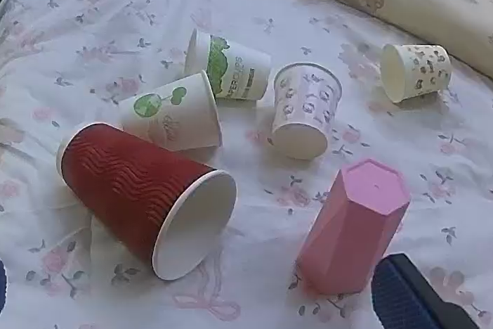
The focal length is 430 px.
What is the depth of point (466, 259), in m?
0.313
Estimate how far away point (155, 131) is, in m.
0.364
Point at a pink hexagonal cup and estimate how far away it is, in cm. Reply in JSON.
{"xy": [350, 237], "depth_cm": 26.5}
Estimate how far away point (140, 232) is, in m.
0.272
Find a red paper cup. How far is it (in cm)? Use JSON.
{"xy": [167, 205], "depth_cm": 26.3}
